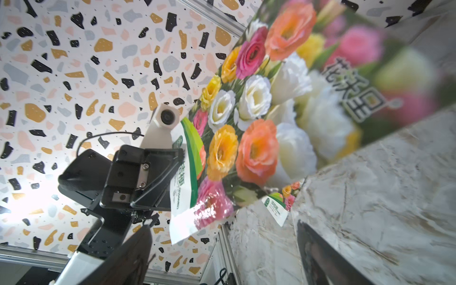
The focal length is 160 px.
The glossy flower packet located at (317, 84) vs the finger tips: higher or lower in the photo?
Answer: Higher.
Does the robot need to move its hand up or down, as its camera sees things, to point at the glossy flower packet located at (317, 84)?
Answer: Up.
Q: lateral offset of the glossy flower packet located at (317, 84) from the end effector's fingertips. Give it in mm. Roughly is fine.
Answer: Right by 38mm.
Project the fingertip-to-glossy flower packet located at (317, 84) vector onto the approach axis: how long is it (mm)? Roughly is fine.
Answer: 7mm.
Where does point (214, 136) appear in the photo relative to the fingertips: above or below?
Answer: Above.
